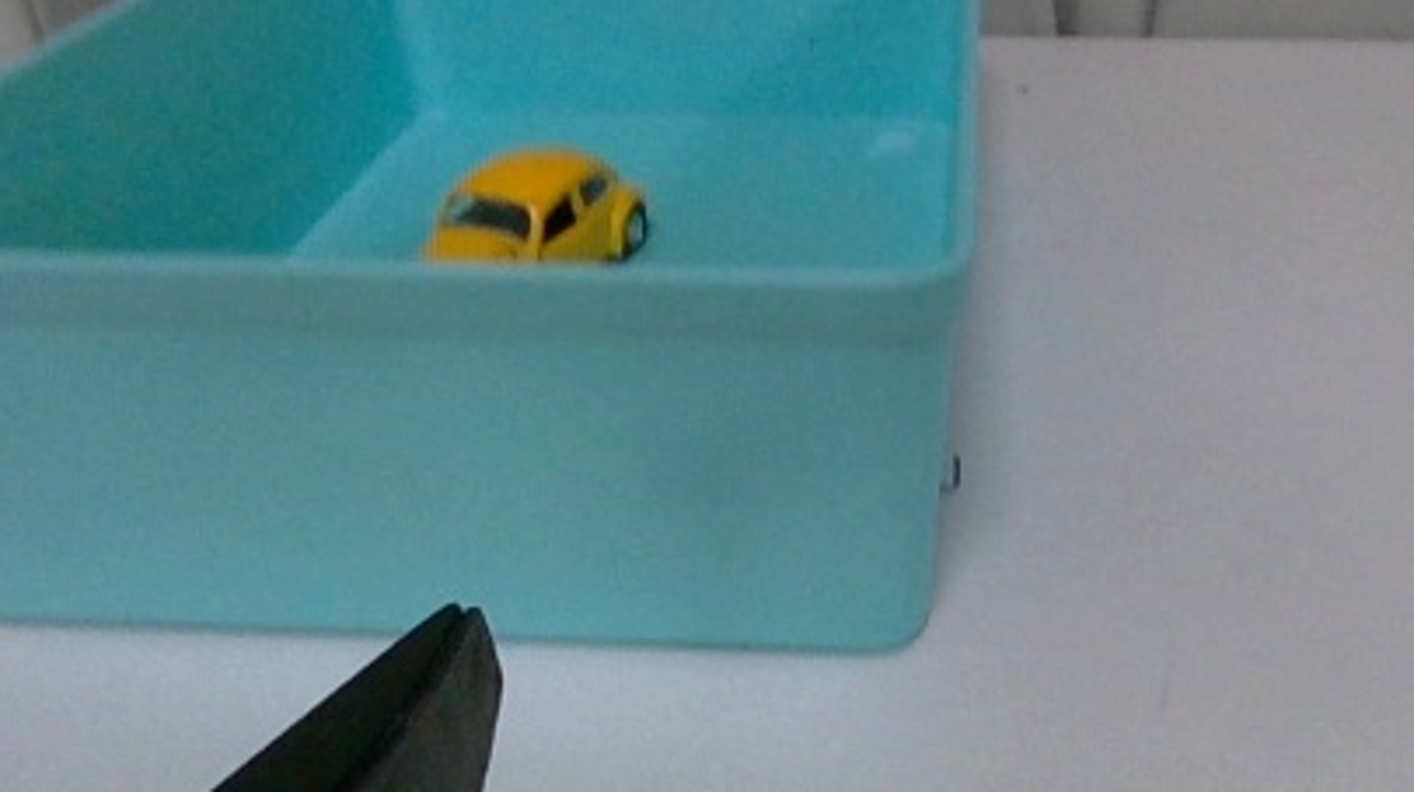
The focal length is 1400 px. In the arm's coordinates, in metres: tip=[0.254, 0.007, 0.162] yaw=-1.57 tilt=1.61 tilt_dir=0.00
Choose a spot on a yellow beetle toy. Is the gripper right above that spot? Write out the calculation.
Yellow beetle toy: pixel (535, 207)
Where the gripper would land: below the image
Error right in the image ≈ -0.129 m
Error up in the image ≈ 0.349 m
Image right, in the arm's axes = (cos(yaw), sin(yaw)) = (cos(-1.57), sin(-1.57)) = (0.001, -1.000)
Image up, in the arm's axes = (-sin(yaw), cos(yaw)) = (1.000, 0.001)
Move = error right × image right + error up × image up = -0.129 × (0.001, -1.000) + 0.349 × (1.000, 0.001) = (0.349, 0.129) m
New position = tip + move = (0.254, 0.007) + (0.349, 0.129) = (0.603, 0.136) m
Distance to move = √(0.349² + 0.129²) = 0.372 m
Lined up (within 0.02 m)? 0.372 ≥ 0.02, so no
